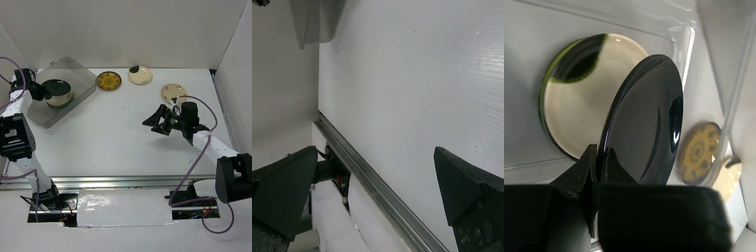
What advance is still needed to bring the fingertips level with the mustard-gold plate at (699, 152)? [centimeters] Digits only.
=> 17.4
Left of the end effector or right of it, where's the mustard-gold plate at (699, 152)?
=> right
